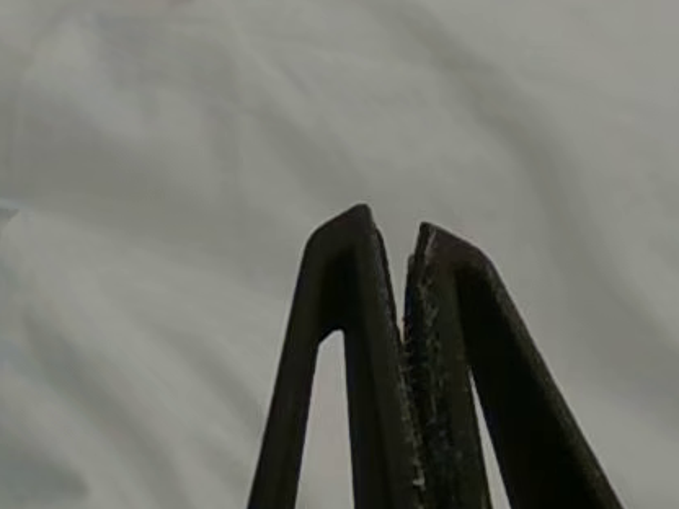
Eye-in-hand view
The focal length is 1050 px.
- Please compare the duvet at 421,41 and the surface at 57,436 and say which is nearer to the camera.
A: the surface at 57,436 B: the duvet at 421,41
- A
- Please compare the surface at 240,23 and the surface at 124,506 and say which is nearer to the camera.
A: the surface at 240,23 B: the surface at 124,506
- B
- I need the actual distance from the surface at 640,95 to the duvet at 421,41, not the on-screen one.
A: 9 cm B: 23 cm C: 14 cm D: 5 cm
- A
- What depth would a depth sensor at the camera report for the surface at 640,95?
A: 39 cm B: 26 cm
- A
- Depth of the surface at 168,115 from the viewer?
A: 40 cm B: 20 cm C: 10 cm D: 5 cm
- A
